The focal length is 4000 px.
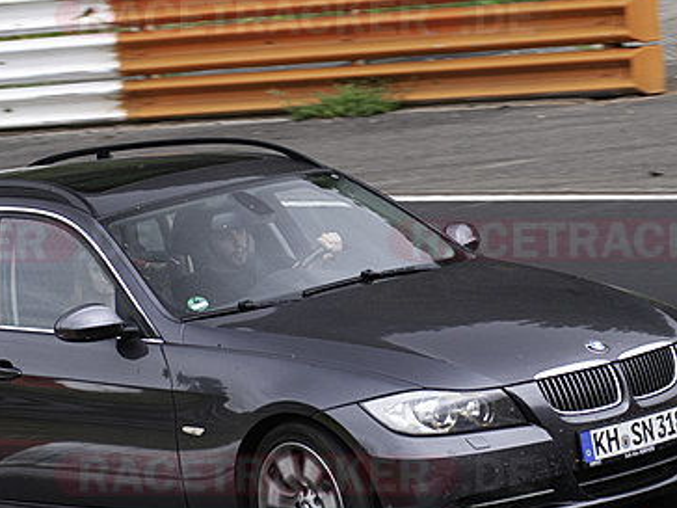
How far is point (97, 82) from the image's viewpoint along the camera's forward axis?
122 feet

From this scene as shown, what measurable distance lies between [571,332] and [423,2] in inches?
792

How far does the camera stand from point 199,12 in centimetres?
3616

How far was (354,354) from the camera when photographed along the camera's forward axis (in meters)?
14.5

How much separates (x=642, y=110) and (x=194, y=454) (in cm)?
1788

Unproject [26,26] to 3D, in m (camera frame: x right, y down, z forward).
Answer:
(-2.92, -2.12, 37.43)

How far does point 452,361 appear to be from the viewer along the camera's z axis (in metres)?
14.4

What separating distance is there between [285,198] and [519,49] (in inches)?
687

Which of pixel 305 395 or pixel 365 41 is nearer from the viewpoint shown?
pixel 305 395

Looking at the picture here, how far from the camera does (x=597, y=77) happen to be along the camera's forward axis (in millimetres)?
33823

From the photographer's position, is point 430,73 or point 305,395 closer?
point 305,395

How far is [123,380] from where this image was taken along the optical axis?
15511 millimetres

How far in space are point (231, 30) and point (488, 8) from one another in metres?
2.81

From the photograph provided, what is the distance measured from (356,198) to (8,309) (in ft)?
6.01

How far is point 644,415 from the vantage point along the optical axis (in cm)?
1478

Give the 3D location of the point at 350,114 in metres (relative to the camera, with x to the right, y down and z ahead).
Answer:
(0.11, -1.23, 35.17)

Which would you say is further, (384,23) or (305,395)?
(384,23)

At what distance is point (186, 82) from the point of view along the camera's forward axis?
36438mm

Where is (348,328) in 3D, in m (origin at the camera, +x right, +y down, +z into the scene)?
(0.04, 0.28, 14.91)

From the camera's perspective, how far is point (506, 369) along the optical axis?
47.1ft

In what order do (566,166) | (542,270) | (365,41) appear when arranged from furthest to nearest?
(365,41), (566,166), (542,270)

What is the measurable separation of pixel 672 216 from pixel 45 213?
10.2 m

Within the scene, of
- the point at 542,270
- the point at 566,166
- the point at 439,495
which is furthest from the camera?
the point at 566,166
